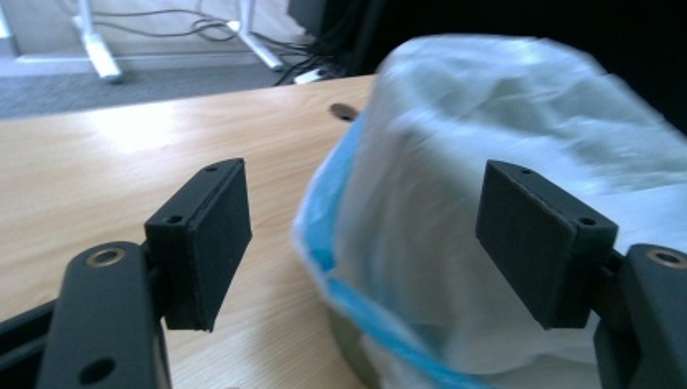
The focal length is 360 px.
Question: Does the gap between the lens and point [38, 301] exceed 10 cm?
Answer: Yes

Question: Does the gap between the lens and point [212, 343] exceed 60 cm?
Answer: No

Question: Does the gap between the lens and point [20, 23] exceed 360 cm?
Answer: No

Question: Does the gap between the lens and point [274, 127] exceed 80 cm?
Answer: No

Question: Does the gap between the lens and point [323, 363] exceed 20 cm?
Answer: Yes

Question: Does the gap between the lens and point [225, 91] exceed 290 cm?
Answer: No

